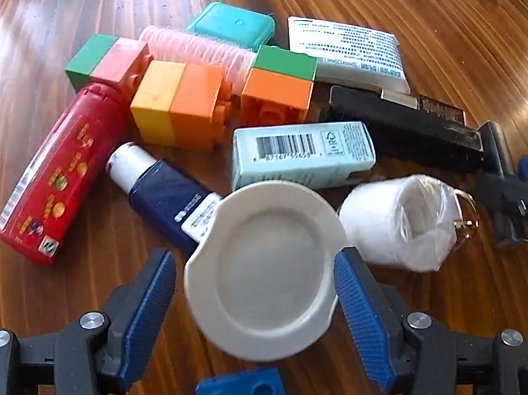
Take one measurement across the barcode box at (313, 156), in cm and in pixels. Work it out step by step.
Actual size ≈ 6.6 cm
Endpoints: (231, 161), (375, 153)
Size in the image = √((375 - 231)² + (161 - 153)²) = 144 px
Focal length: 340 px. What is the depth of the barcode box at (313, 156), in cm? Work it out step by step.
Distance = focal length · actual size / size in the image = 340 · 6.6 / 144 = 15.6 cm
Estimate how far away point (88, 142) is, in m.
0.142
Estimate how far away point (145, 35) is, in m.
0.176
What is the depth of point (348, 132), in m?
0.152
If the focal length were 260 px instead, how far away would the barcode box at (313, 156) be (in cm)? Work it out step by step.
Distance = focal length · actual size / size in the image = 260 · 6.6 / 144 = 11.9 cm
